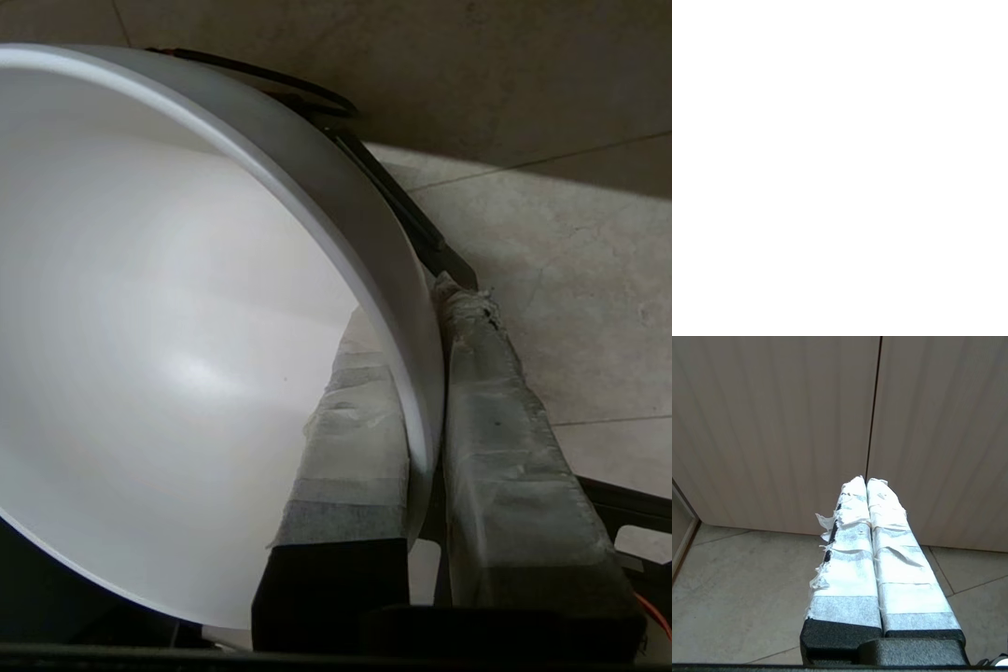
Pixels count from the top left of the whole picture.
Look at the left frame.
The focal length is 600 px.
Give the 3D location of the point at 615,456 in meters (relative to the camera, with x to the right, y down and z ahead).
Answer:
(0.362, 0.155, 0.759)

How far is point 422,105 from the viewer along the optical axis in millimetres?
647

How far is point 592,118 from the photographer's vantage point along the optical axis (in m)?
0.599

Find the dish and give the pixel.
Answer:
(79, 307)

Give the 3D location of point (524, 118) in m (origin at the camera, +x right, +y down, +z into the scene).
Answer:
(0.197, -0.227, 0.620)

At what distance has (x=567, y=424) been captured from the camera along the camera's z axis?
759mm

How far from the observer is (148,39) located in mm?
710

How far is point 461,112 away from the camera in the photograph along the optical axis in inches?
25.11

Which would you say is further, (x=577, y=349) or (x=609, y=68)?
(x=577, y=349)

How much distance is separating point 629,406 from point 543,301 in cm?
17.6

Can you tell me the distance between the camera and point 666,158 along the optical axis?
0.592m

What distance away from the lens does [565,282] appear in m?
0.682

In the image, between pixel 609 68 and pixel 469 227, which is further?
pixel 469 227

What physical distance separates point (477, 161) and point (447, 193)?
1.93 inches

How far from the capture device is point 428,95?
0.641 meters

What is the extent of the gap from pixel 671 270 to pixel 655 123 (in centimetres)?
15.8

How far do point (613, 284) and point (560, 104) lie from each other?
0.208m
